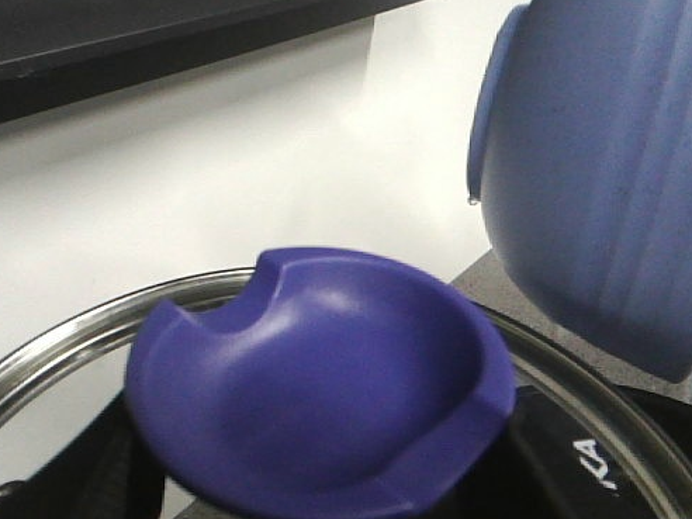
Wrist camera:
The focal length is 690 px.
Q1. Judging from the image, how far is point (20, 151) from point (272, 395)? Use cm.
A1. about 26 cm

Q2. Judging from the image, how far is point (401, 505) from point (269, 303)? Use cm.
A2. about 5 cm

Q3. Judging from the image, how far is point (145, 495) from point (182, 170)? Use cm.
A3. about 31 cm

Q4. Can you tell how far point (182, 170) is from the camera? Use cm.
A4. about 40 cm

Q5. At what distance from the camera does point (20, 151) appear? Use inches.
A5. about 13 in

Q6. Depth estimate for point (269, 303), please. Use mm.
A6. about 129 mm

